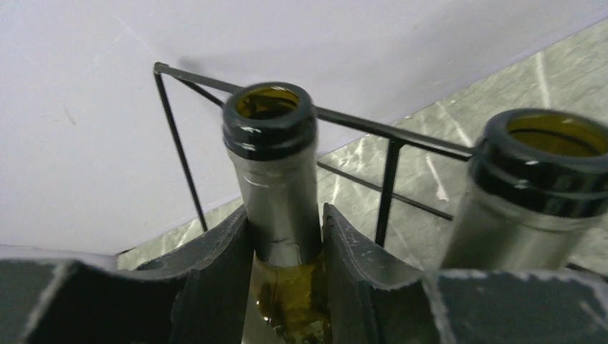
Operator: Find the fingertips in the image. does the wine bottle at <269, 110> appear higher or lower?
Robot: Higher.
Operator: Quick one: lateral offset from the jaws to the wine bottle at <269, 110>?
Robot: 5 mm to the left.
